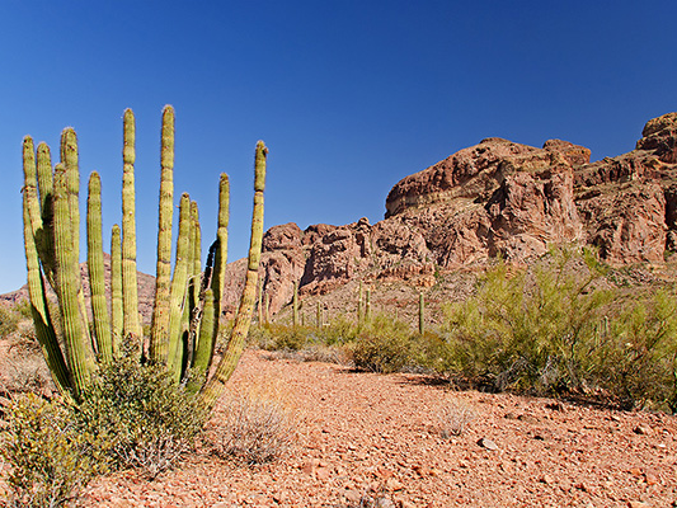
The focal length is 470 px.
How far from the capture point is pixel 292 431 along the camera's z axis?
17.8 feet

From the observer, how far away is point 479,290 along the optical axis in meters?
10.5

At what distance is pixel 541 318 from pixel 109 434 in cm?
759

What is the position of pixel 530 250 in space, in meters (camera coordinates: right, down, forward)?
(25.98, -0.42, 64.70)

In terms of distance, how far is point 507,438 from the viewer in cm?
617

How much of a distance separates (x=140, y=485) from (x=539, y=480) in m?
3.81

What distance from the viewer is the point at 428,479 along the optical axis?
4.71 m

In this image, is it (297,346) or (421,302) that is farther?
(421,302)

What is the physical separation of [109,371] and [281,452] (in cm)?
196

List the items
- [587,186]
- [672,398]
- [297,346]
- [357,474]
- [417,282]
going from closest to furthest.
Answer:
[357,474] → [672,398] → [297,346] → [417,282] → [587,186]

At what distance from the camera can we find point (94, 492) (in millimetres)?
3616

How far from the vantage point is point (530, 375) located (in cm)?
919

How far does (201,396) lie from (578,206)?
76.8m

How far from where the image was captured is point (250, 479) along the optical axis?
4.39 meters

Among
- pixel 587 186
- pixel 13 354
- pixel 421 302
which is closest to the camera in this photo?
pixel 13 354

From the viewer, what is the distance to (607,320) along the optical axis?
10.5 m

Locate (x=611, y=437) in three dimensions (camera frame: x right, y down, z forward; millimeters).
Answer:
(3560, 2398, 6261)

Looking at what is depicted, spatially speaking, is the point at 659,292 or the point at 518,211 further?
the point at 518,211

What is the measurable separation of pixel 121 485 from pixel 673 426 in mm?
7230

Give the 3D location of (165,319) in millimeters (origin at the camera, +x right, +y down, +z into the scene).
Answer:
(-1943, 736, 5201)

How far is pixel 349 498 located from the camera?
4096 millimetres

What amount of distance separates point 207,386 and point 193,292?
1252 millimetres

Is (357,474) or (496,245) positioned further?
(496,245)
